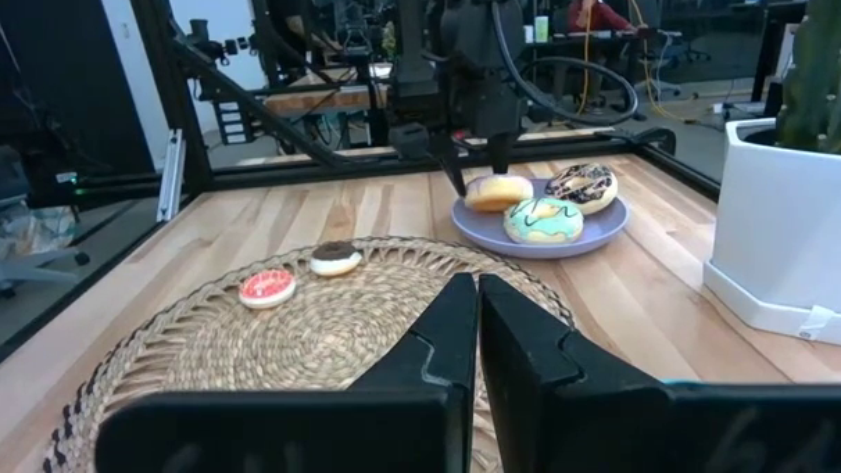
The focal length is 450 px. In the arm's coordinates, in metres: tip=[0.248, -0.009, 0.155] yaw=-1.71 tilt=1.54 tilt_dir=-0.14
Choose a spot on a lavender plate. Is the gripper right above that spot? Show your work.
Lavender plate: at (480, 225)
Where the gripper would land: below the picture
Error right in the picture ≈ 0.018 m
Error up in the picture ≈ 0.385 m
Picture right, in the arm's axes = (cos(yaw), sin(yaw)) = (cos(-1.71), sin(-1.71)) = (-0.139, -0.990)
Picture up, in the arm's axes = (-sin(yaw), cos(yaw)) = (0.990, -0.139)
Move = error right * picture right + error up * picture up = 0.018 * (-0.139, -0.990) + 0.385 * (0.990, -0.139) = (0.379, -0.071) m
Target = tip + move = (0.248, -0.009) + (0.379, -0.071) = (0.627, -0.080) m
Length of the move = sqrt(0.379^2 + (-0.071)^2) = 0.386 m
Lined up (within 0.02 m)? 0.386 >= 0.02, so no
